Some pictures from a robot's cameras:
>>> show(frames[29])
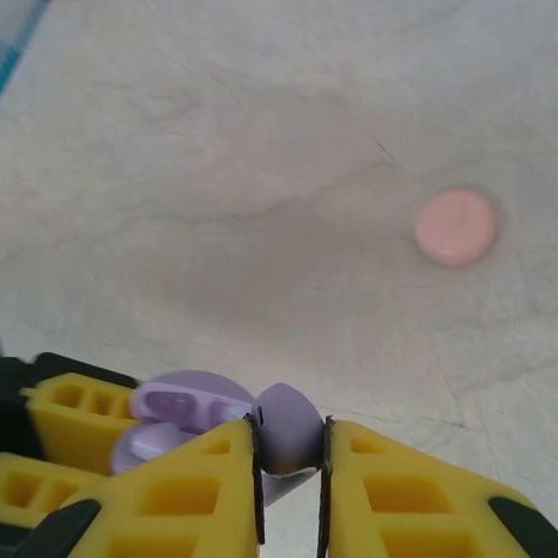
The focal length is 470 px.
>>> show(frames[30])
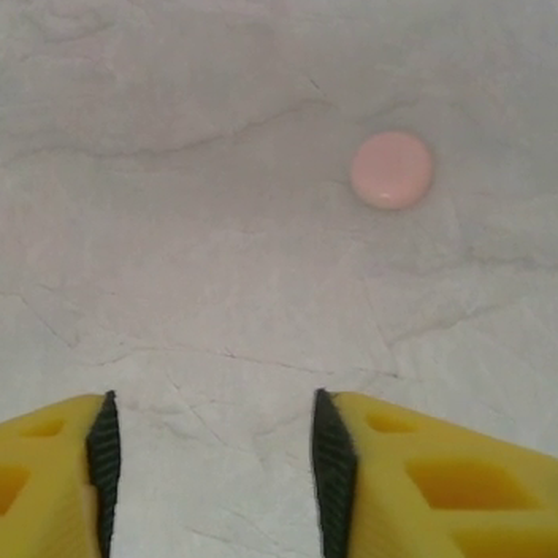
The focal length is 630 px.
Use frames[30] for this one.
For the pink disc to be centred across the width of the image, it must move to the left.
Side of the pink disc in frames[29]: right.
